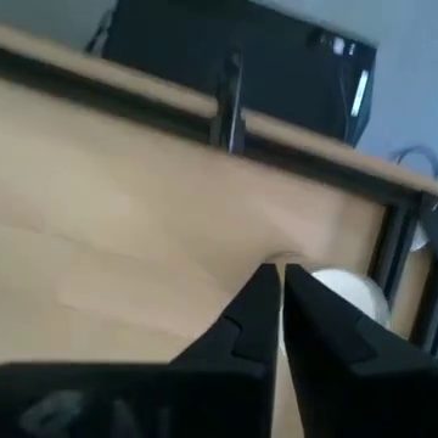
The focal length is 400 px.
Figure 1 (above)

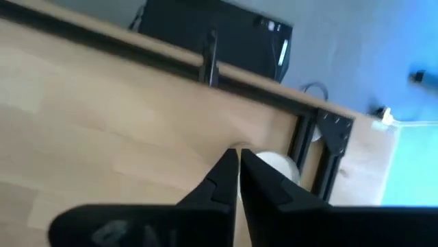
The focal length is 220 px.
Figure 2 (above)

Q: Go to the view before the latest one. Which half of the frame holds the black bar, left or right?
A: right
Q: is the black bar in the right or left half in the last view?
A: right
